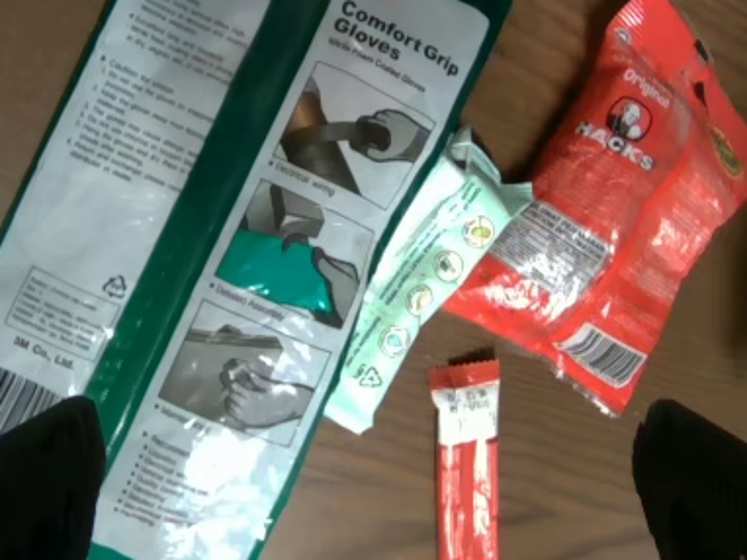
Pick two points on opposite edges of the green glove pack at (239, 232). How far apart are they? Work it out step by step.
Actual size ≈ 12.7 cm
Edges: (45, 139), (362, 292)
Size in pixels = √((362 - 45)² + (292 - 139)²) = 352 px
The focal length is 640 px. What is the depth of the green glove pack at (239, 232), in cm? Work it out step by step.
Depth = focal length · actual size / size in pixels = 640 · 12.7 / 352 = 23.1 cm
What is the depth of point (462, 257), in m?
0.26
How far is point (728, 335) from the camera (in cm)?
33.6
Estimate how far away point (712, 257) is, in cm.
32.8
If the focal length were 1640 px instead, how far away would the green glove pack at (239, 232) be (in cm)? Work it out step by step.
Depth = focal length · actual size / size in pixels = 1640 · 12.7 / 352 = 59.2 cm
